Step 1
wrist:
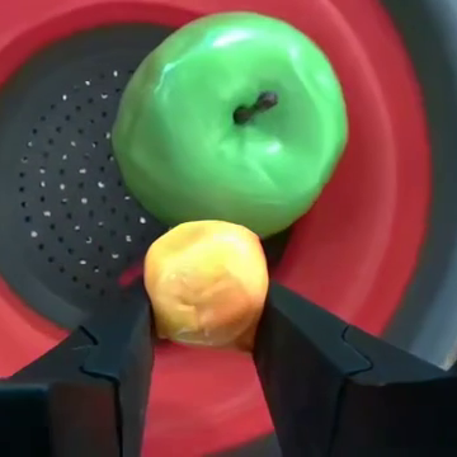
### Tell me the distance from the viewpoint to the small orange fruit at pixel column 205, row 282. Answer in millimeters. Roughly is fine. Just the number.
87

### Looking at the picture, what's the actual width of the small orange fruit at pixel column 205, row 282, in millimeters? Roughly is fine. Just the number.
27

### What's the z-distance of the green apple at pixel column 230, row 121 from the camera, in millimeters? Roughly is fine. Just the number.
117

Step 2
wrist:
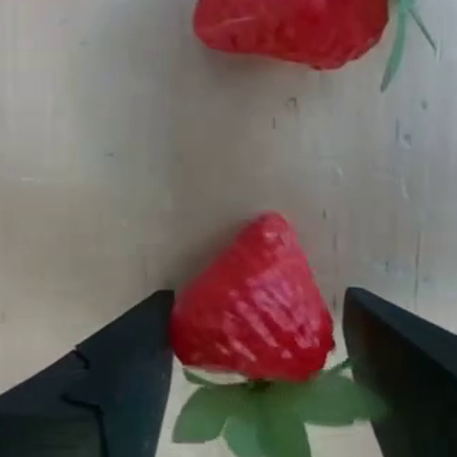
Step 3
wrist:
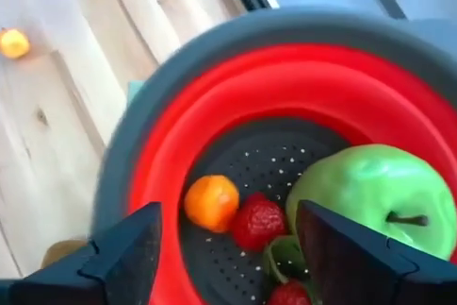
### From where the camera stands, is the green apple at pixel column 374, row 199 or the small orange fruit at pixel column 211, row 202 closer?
green apple

